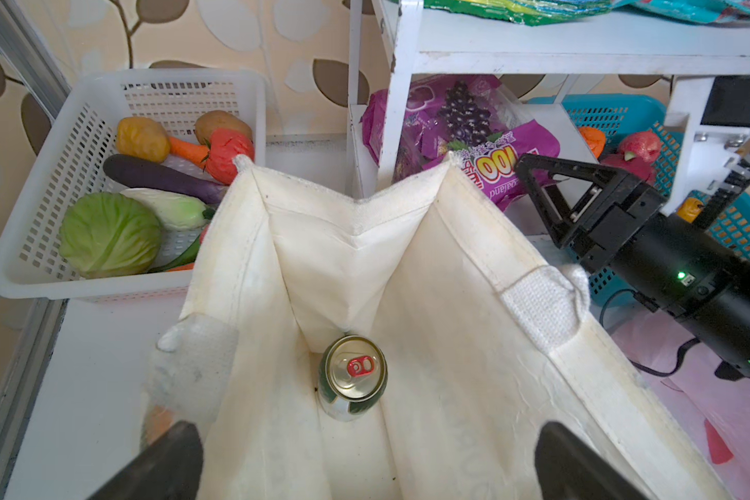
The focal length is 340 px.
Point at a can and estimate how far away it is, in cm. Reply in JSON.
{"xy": [352, 365], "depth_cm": 31.0}
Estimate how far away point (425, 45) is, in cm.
18.5
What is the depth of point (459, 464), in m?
0.302
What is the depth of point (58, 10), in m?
0.450
